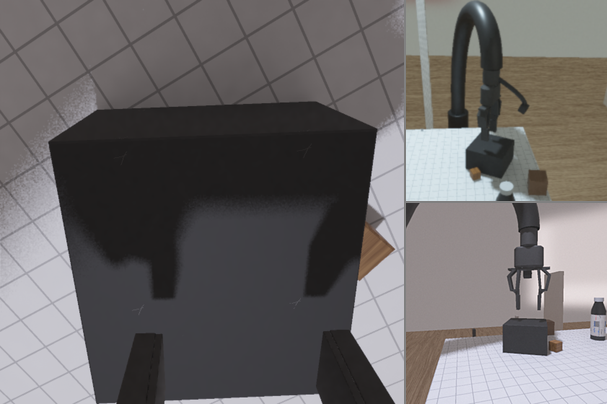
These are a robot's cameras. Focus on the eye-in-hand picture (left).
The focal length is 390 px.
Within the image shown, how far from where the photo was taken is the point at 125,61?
0.642 ft

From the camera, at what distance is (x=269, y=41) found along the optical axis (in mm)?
193

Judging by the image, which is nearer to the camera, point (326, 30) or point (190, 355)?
point (190, 355)

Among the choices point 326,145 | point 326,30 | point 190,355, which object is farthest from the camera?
point 326,30

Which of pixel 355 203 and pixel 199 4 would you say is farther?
pixel 199 4

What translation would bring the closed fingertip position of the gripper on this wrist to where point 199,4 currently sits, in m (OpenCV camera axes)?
(-0.014, -0.146, 0.060)

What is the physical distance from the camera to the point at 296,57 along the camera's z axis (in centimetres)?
19.7

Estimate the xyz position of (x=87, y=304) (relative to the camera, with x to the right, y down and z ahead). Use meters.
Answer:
(-0.047, 0.042, 0.159)

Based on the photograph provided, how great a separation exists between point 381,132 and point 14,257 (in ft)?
0.734

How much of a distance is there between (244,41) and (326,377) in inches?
6.04

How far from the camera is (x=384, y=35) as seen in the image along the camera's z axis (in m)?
0.194

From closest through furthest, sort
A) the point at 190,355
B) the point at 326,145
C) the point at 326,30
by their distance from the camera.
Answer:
the point at 326,145 < the point at 190,355 < the point at 326,30

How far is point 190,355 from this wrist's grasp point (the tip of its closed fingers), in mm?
49

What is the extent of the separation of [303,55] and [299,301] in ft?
0.397

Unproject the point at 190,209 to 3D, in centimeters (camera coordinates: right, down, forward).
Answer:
(-0.4, 0.3, 14.4)

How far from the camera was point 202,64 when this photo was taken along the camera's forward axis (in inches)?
7.75

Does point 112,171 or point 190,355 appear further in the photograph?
point 190,355

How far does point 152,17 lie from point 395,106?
133 millimetres

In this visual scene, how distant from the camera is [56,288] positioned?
24.4 cm

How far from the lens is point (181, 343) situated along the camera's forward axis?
167 millimetres

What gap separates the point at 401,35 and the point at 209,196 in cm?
13.5

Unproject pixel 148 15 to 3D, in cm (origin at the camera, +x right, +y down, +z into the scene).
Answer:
(-2.6, -9.0, 18.8)

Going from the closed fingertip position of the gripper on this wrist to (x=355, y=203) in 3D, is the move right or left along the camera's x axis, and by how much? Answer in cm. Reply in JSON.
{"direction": "right", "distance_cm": 4.4}

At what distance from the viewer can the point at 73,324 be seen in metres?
0.254

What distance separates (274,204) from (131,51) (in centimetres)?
11.0

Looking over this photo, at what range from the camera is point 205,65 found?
197 mm
